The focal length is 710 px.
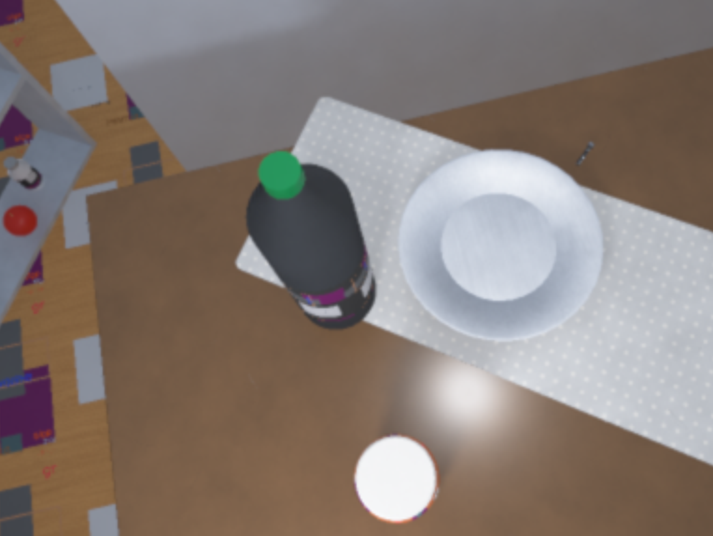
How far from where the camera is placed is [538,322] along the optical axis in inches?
29.22

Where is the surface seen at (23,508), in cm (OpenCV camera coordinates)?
(-72.3, 52.3, 156.4)

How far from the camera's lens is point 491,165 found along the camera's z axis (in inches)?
31.61

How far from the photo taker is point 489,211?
79.7 centimetres

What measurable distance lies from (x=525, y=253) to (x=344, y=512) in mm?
335

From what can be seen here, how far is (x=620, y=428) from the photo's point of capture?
2.353ft

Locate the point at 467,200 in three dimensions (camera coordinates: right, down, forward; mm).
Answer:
(127, -77, 803)

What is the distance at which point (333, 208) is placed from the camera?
0.543 m

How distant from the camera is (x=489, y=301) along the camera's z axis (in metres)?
0.765

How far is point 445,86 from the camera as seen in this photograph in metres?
1.342

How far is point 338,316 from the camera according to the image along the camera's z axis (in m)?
0.723

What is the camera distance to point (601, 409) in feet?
2.373

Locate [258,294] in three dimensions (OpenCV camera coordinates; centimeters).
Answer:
(-11.0, 2.9, 80.1)
